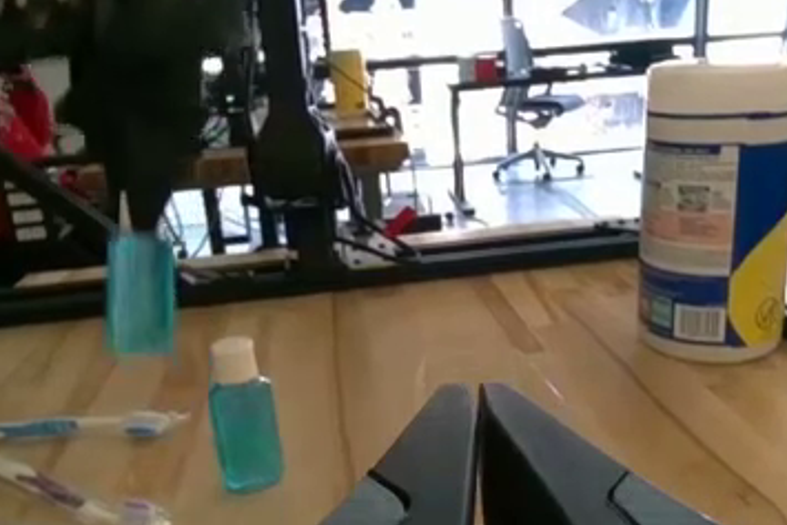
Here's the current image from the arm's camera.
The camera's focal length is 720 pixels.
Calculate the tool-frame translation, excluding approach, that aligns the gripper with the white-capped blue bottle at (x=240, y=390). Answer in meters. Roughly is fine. It's 0.11 m to the left and 0.13 m down.
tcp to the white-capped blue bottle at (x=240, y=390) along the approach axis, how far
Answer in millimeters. That'd be 257 mm.
